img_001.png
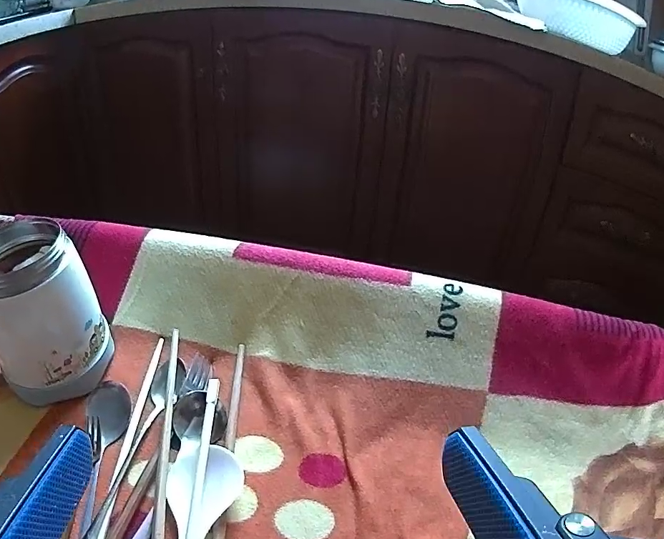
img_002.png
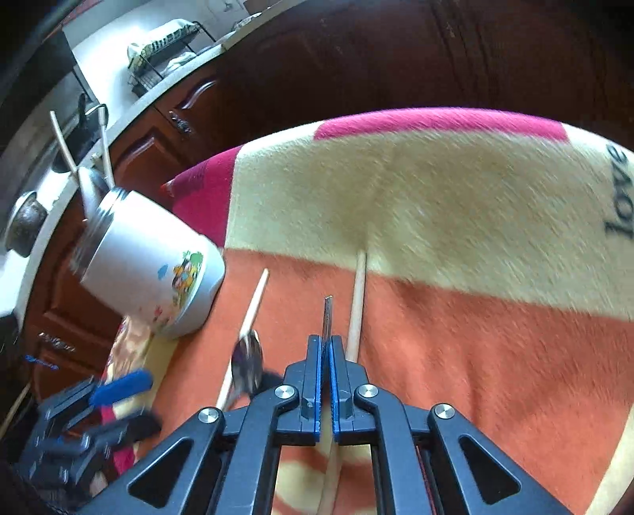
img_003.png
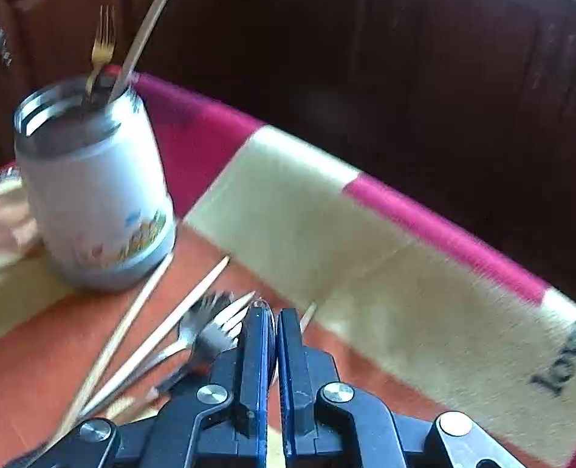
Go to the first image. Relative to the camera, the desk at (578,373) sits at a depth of 0.349 metres.
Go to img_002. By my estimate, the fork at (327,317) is 0.134 metres from the camera.
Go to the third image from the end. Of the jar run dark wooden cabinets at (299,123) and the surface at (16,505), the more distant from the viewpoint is the jar run dark wooden cabinets at (299,123).
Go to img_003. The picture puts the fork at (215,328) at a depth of 0.222 metres.
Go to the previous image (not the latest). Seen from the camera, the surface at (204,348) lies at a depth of 0.180 metres.
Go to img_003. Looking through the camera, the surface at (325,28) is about 0.915 metres away.
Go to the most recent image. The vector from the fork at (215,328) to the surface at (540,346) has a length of 0.208 metres.
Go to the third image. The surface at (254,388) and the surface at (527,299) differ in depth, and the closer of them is the surface at (254,388).
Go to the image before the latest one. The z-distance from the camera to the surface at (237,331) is 0.170 metres.
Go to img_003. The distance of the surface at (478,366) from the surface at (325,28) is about 0.959 metres.
